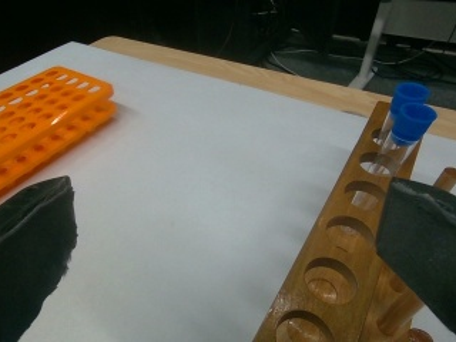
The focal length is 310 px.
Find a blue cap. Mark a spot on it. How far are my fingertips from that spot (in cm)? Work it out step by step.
Where the fingertips would meet: at (217, 188), depth ≈ 11.2 cm
Blue cap: at (416, 117), depth ≈ 16.3 cm
Ahead = object depth − fingertip depth = 16.3 − 11.2 = 5.1 cm
Right of the fingertips ≈ 11.0 cm
Down from the fingertips ≈ -3.5 cm
Total distance = √(ahead² + right² + down²) = √(5.1² + 11.0² + (-3.5)²) = 12.6 cm
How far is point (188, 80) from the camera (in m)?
0.469
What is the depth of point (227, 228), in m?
0.267
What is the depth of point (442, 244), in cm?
6.5
